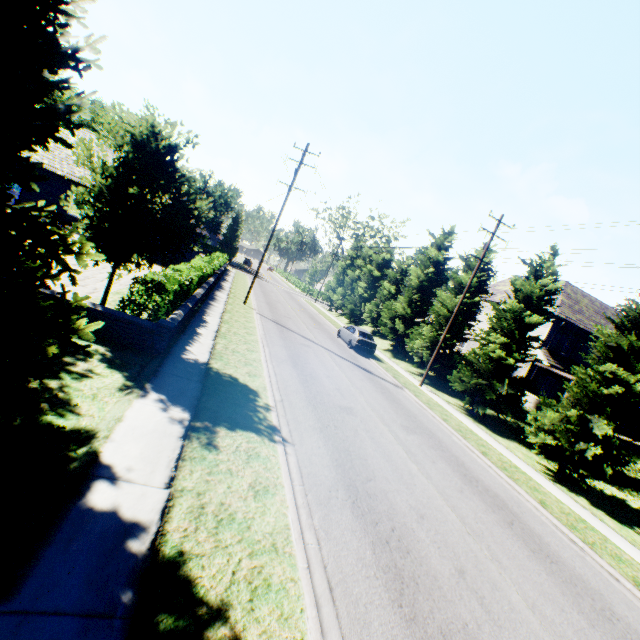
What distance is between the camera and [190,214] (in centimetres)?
962

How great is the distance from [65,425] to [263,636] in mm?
4417

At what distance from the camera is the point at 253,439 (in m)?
7.06

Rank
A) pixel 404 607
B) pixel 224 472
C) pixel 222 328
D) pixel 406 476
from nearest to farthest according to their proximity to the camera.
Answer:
pixel 404 607
pixel 224 472
pixel 406 476
pixel 222 328

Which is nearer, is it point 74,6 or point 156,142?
point 74,6

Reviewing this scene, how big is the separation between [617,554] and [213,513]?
38.0ft

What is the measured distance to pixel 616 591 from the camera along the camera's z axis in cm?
747

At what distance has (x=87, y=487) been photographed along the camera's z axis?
4320 millimetres

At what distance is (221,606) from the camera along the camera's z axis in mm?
3598

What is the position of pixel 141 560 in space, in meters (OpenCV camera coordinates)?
(-2.07, 2.79, 3.72)

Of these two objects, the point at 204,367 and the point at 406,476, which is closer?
the point at 406,476

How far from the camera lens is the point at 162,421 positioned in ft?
20.8

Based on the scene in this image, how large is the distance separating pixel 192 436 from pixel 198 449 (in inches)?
15.7

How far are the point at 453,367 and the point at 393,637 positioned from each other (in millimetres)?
21745

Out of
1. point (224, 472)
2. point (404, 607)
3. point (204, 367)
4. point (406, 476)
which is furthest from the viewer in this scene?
point (204, 367)

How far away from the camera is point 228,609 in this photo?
11.8ft

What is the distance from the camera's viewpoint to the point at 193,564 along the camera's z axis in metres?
3.91

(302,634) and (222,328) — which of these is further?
(222,328)

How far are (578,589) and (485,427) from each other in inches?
458

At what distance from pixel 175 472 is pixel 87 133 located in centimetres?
3442

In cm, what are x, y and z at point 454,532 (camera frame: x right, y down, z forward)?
(295, 466, 702)

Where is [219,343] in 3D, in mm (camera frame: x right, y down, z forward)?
(-3911, 915, 12453)

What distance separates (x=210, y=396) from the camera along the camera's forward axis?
8.12 m
